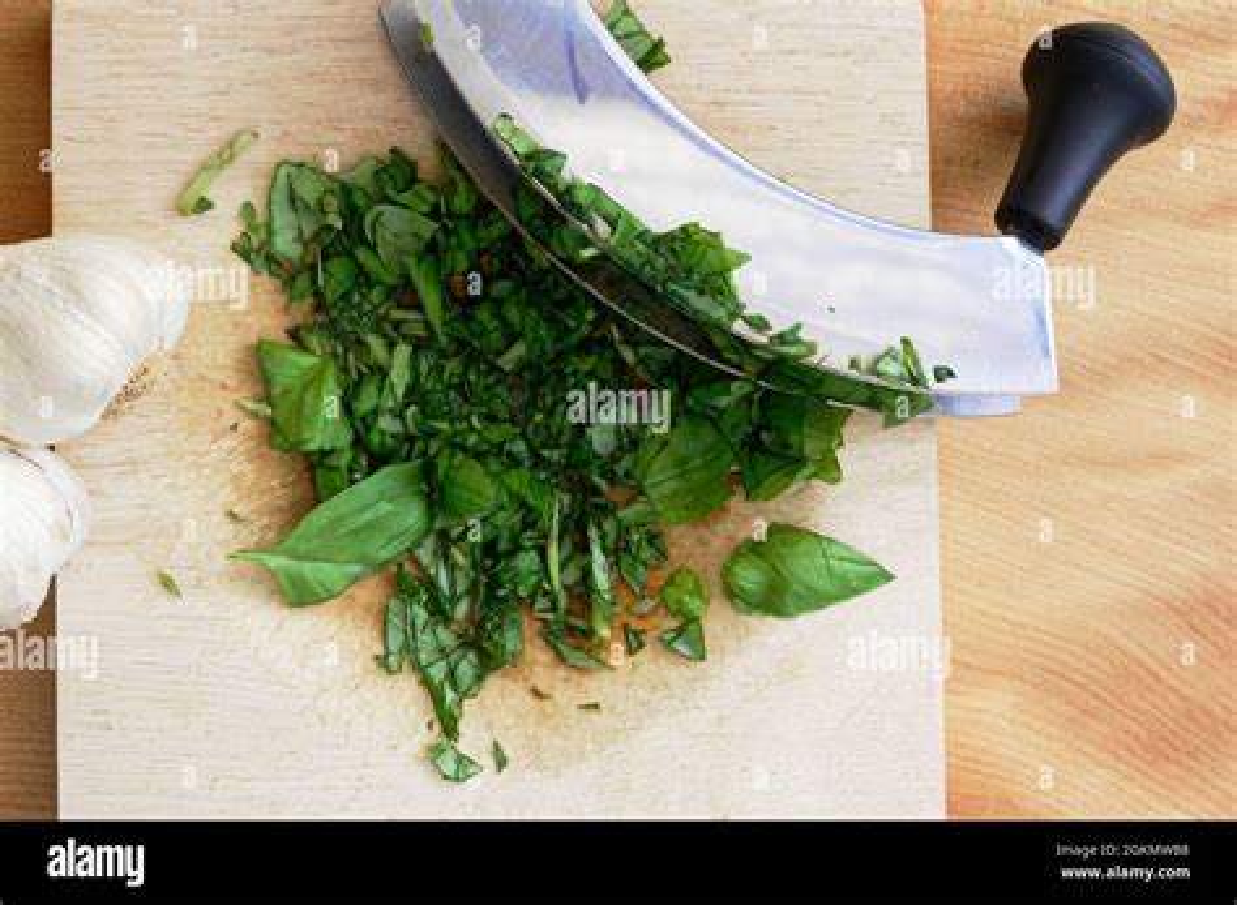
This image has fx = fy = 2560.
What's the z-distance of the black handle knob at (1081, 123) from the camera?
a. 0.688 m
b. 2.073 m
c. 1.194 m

a

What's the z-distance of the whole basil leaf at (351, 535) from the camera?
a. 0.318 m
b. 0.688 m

b

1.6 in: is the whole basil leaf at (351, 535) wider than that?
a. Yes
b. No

b

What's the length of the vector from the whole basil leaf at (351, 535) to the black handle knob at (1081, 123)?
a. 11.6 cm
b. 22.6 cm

b

